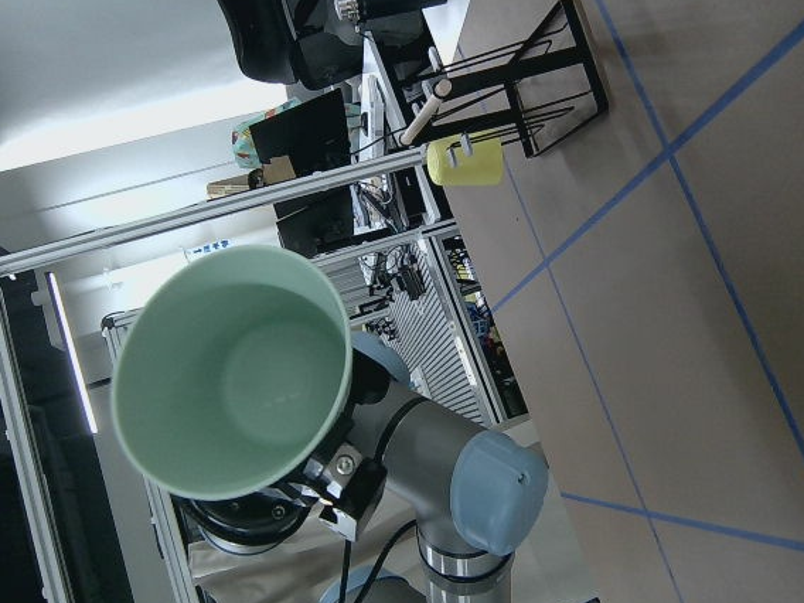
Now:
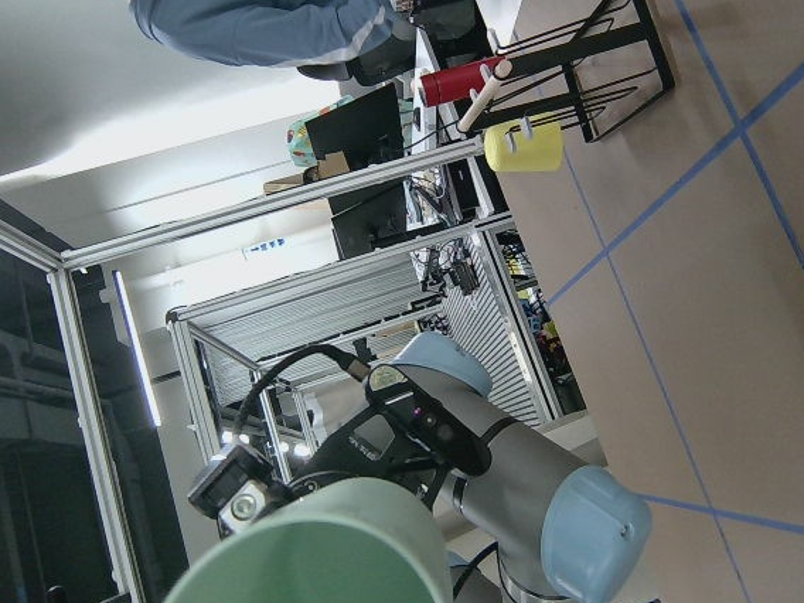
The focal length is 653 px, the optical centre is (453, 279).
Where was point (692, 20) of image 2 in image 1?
[625, 47]
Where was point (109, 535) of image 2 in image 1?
[39, 549]
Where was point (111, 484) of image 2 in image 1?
[41, 497]
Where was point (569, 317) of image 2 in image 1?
[512, 324]
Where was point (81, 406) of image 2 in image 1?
[9, 417]
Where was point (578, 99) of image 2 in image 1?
[519, 117]
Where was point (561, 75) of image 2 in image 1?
[502, 92]
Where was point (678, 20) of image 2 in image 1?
[612, 46]
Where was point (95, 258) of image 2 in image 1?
[25, 264]
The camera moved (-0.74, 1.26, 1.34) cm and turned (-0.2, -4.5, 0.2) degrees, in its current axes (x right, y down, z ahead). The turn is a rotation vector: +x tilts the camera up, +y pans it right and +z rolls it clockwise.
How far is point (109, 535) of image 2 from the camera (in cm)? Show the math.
Match in image 1: (39, 549)
Lens distortion: small
With the camera's turn undone = (39, 549) rotated by (0.2, 4.5, -0.2) degrees = (109, 536)
Parallax in y = 536 - 535 = 1 px, too small to triangulate
Depth ~ 117.6 cm
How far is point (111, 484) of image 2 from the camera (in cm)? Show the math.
Match in image 1: (41, 497)
Lens distortion: small
With the camera's turn undone = (41, 497) rotated by (0.2, 4.5, -0.2) degrees = (111, 486)
Parallax in y = 486 - 484 = 2 px, too small to triangulate
Depth ~ 119.5 cm
